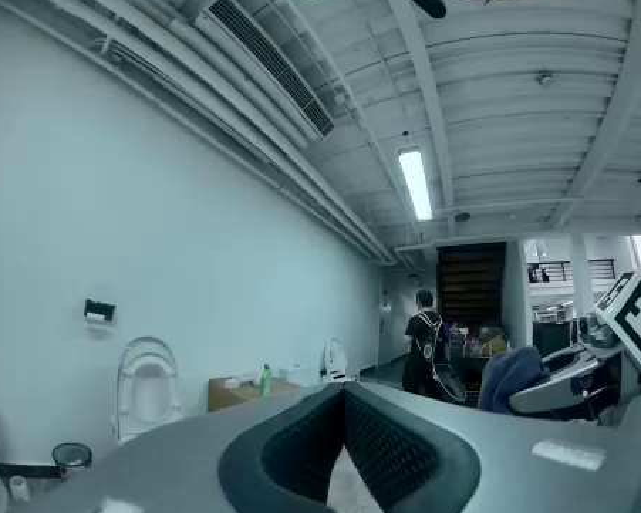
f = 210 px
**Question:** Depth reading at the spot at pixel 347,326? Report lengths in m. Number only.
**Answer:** 3.14

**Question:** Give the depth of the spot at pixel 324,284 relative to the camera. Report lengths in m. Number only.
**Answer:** 2.76

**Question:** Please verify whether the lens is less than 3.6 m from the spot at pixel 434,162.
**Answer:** Yes

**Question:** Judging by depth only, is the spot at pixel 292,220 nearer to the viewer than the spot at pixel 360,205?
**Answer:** Yes

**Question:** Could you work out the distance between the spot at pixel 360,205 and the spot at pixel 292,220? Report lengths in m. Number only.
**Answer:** 1.12

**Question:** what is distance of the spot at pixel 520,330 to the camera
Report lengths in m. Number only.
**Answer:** 2.30

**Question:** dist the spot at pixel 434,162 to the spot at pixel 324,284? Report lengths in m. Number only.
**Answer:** 1.92

